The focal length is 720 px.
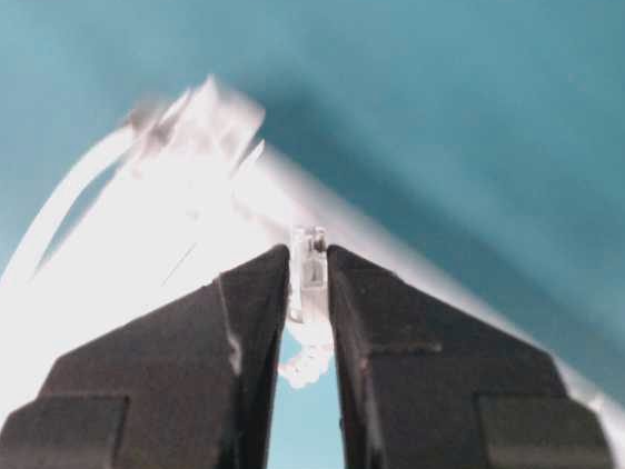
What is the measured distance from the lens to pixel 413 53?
252mm

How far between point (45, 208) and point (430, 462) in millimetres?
185

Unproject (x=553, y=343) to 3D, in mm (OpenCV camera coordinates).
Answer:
(82, 37, 245)

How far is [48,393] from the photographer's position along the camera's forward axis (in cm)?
8.0

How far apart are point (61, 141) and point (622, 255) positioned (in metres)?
0.19

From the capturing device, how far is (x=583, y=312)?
247 mm

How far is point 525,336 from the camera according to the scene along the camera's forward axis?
24.5 centimetres

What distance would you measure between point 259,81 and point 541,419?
188 mm

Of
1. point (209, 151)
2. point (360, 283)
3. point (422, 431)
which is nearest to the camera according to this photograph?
point (422, 431)

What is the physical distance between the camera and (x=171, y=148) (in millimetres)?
225

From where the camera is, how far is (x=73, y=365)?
8.7cm

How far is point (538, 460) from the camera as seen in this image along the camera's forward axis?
0.251ft

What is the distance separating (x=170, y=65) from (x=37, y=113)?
47mm

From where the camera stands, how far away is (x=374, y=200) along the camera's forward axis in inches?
9.67

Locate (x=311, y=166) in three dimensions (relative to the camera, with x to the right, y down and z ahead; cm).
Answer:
(0.0, -2.3, 24.5)

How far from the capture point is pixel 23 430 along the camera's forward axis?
0.08 m

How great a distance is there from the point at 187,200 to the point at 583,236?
0.14 m

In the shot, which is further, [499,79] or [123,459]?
[499,79]

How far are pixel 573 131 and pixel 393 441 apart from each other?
20.1 cm

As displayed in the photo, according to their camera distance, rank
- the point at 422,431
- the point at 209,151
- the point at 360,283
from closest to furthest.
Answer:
the point at 422,431, the point at 360,283, the point at 209,151

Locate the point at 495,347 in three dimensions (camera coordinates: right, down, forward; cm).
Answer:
(2.3, 1.4, 9.2)

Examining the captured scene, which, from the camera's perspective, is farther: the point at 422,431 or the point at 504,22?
the point at 504,22

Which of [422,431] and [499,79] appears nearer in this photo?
[422,431]
